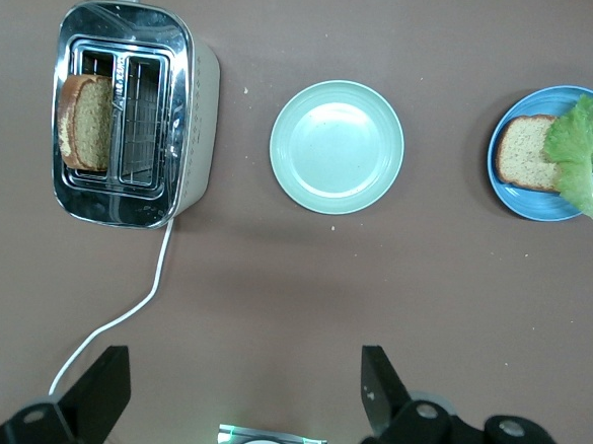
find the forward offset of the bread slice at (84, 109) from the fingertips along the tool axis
about 25.9 centimeters
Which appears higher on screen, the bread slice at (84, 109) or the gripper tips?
the bread slice at (84, 109)
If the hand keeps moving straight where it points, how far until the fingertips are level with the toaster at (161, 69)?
about 27.5 centimeters
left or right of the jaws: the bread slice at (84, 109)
left
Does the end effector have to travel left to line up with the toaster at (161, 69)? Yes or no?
yes
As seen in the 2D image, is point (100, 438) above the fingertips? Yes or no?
no
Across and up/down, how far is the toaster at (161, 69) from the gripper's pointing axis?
left: 10.9 centimeters; up: 18.5 centimeters
